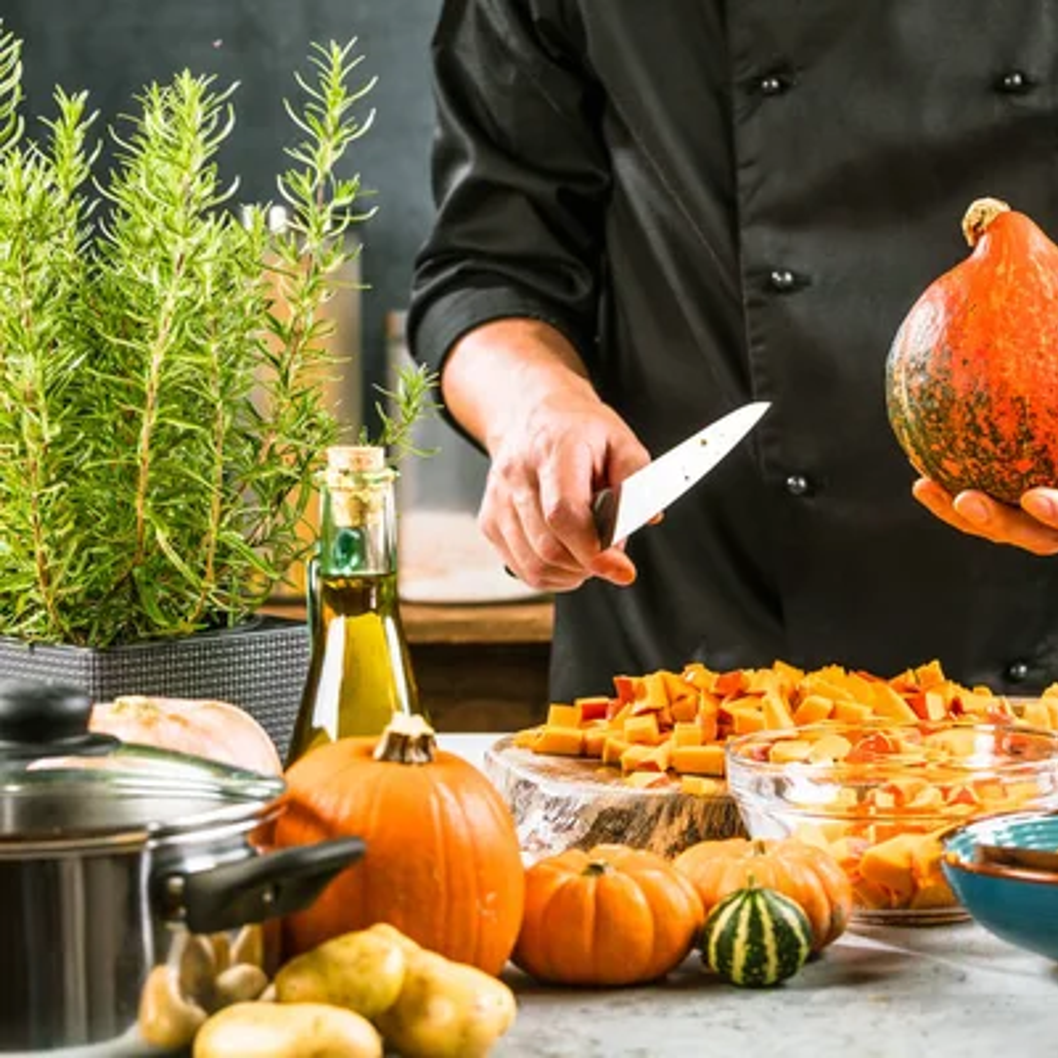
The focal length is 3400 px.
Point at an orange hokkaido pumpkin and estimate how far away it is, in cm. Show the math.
Position in the image: (1017, 368)
Edge pixels: (985, 199), (1040, 485)
Size in pixels = sqrt((1040 - 985)^2 + (485 - 199)^2) = 291 px
Real size: about 18.2 cm
Distance from the camera = focal length * real size / size in pixels = 3400 * 18.2 / 291 = 212.6 cm
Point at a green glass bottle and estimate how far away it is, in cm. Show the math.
Position in the image: (355, 607)
Edge pixels: (350, 736), (361, 445)
Size in pixels = sqrt((361 - 350)^2 + (736 - 445)^2) = 291 px
Real size: about 16.7 cm
Distance from the camera = focal length * real size / size in pixels = 3400 * 16.7 / 291 = 195.1 cm
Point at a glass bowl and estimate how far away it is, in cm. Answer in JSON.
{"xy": [897, 797], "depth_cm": 199.4}
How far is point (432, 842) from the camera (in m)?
1.765
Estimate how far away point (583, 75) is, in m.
2.801
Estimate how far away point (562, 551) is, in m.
2.331
